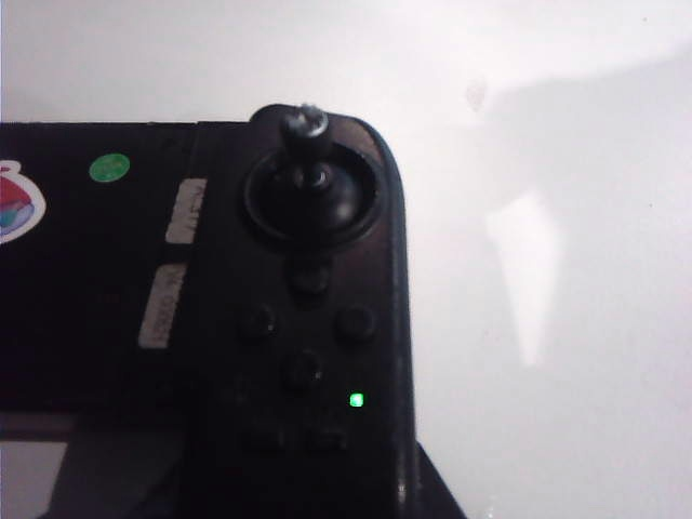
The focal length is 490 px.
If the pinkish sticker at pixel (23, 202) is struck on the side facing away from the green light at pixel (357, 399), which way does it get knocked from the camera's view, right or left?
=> right
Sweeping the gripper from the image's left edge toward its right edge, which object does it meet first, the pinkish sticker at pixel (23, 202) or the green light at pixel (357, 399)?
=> the pinkish sticker
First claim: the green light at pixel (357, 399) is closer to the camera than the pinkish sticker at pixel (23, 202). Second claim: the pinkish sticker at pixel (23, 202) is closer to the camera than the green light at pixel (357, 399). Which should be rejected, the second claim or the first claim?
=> the second claim
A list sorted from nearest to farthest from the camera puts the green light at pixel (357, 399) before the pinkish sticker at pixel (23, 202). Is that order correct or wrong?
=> correct
